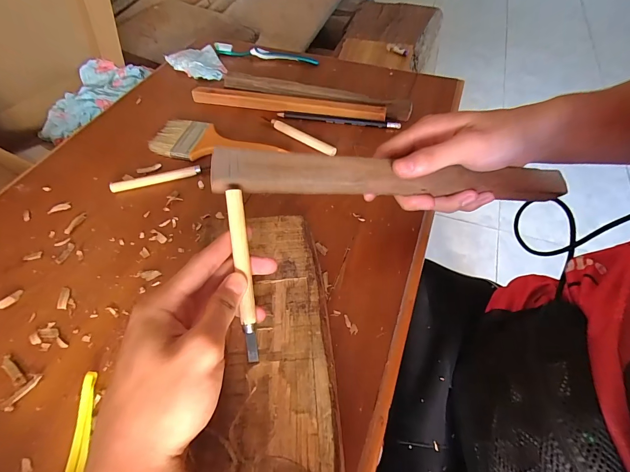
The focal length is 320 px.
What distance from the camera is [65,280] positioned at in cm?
32.9

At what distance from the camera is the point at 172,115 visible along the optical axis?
50.2 cm

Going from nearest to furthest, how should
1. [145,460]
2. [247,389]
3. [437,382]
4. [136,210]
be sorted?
[145,460] < [247,389] < [437,382] < [136,210]

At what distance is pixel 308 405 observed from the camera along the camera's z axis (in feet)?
0.73

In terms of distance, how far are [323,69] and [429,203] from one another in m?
0.38

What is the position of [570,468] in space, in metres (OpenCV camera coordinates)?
(0.183, 0.168, 0.233)

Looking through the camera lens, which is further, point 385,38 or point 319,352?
point 385,38

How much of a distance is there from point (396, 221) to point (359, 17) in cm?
112.7

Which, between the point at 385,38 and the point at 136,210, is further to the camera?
the point at 385,38

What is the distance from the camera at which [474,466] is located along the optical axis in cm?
30.2

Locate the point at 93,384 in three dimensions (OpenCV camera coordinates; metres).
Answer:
(-0.183, 0.123, 0.268)

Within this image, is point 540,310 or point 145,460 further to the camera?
point 540,310

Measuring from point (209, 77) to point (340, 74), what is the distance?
220mm

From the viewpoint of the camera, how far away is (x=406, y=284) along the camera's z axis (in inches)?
12.54

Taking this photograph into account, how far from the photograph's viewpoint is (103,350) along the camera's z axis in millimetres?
288

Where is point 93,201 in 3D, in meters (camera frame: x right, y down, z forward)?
(-0.266, -0.041, 0.390)

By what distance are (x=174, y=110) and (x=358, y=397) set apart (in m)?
0.48

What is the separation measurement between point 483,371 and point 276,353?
22.3 cm

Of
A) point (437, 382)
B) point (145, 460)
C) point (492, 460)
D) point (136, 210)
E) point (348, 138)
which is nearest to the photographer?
point (145, 460)

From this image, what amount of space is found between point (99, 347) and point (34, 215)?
20.4cm

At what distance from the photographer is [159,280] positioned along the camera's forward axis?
0.33 metres

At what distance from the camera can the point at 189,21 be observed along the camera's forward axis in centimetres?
95.2

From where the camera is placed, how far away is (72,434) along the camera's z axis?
251 mm
